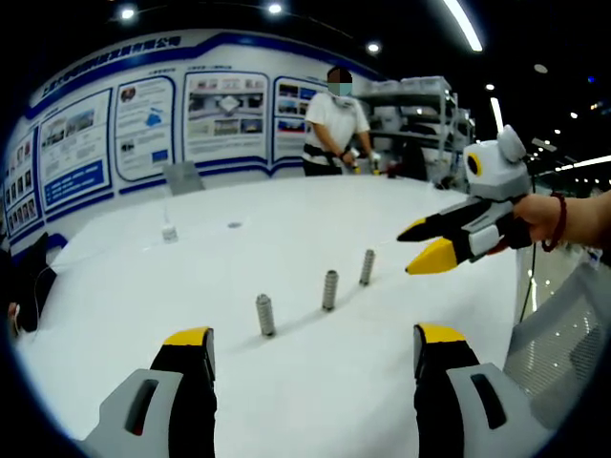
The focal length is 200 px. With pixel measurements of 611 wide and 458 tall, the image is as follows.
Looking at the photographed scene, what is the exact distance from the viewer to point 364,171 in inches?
64.88

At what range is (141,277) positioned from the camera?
27.1 cm

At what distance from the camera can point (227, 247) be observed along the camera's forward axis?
393 millimetres

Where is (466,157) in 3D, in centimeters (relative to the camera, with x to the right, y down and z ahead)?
(18.0, -8.7, 16.9)

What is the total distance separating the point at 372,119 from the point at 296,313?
3.038 meters

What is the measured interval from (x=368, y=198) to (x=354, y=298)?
61.7cm

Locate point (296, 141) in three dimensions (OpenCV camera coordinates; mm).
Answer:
(-166, -1155, 2352)

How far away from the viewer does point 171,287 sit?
263mm

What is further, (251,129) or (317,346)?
(251,129)

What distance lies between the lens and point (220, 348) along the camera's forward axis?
182 millimetres

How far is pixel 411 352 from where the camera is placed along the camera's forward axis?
17.8cm

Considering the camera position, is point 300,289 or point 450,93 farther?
point 450,93

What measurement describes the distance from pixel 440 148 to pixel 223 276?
2.292 meters

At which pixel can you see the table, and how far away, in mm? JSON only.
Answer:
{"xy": [315, 219], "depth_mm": 555}

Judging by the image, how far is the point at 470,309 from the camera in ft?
0.731

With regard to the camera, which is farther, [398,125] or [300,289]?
[398,125]

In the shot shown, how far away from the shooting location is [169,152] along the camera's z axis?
5.095 feet

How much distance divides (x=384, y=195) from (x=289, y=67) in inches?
85.92
